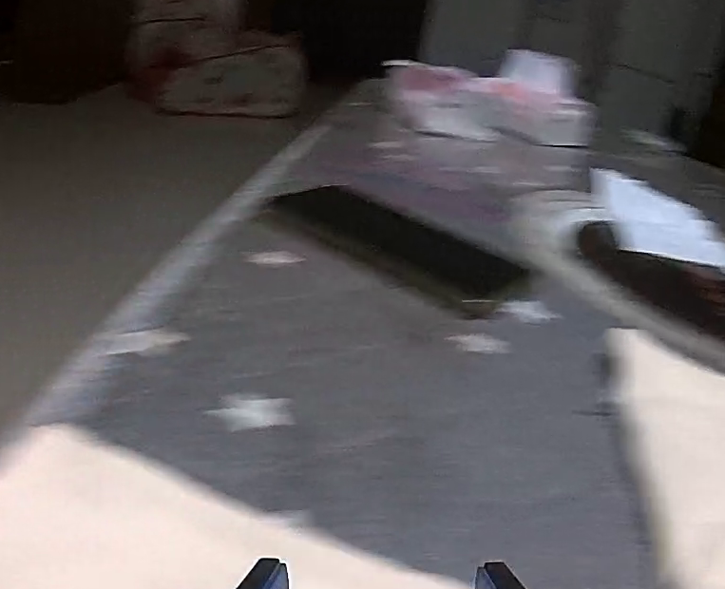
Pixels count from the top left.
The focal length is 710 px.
Tell me the distance from the viewpoint to the surface at <544, 90>. In inches, please. Number only. 32.4
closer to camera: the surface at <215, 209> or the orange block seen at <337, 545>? No orange block visible.
Say the depth of the surface at <75, 388>. In inches, please. Number only. 10.1
